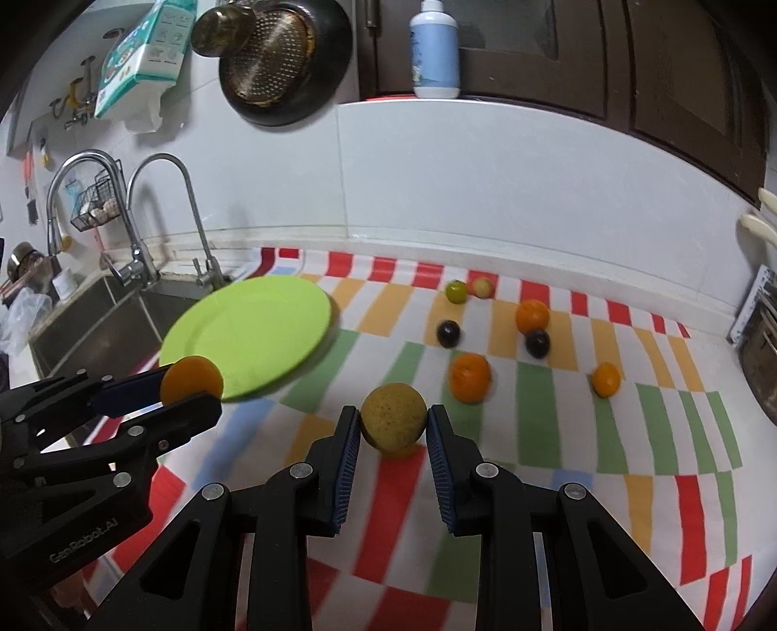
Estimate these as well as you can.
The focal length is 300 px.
Across, is the speckled tan fruit at pixel (392, 410) bigger than 5 cm? -> Nope
Guess how far the green plate at pixel (257, 327) is from the lens. -> 33.6 cm
Can you estimate how far the green plate at pixel (257, 327) is from the speckled tan fruit at pixel (392, 410)? -> 27.9 cm
Report the depth value at the speckled tan fruit at pixel (392, 410). -> 11.3 cm
